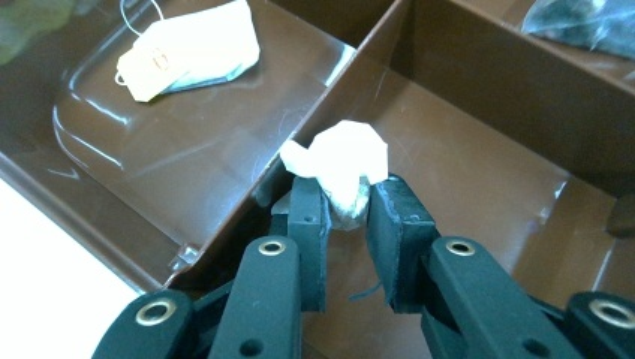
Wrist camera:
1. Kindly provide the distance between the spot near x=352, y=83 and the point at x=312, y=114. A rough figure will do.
Roughly 3 centimeters
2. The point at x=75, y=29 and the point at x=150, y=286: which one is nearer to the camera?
The point at x=150, y=286
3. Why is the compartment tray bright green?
The tray is actually brown, not green.
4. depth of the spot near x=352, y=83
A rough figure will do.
Roughly 12 centimeters
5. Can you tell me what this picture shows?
A dark gripper holds a small white object over a brown tray with compartments, with what looks like a tea bag with a tag lying in one of them.
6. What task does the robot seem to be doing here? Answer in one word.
Sorting
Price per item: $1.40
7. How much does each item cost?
$1.40 per item
